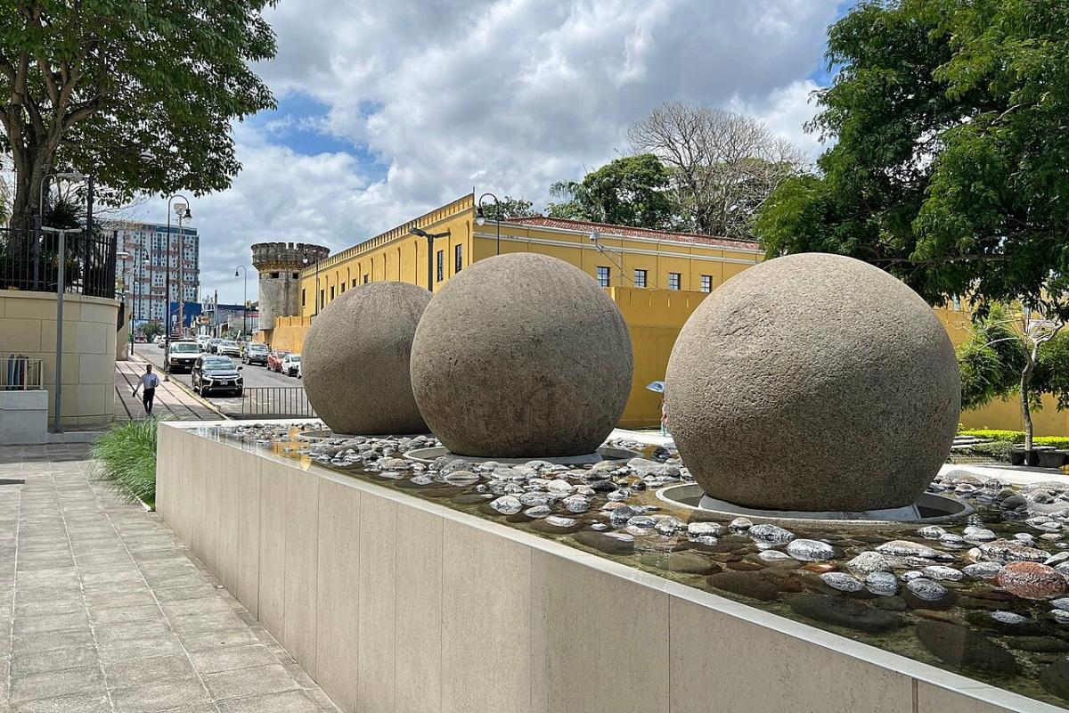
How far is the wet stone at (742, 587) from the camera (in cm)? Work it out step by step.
Opposite edges: (707, 578), (778, 592)
Actual span ≈ 29.4 cm
Apparent span = √((778 - 707)² + (592 - 578)²) = 72 px
Focal length ≈ 860 px
Distance = focal length × actual span / apparent span = 860 × 29.4 / 72 = 351.2 cm
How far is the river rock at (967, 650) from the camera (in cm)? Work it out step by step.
Opposite edges: (915, 626), (1017, 672)
Actual span ≈ 35.2 cm
Apparent span = √((1017 - 915)² + (672 - 626)²) = 112 px
Distance = focal length × actual span / apparent span = 860 × 35.2 / 112 = 270.3 cm
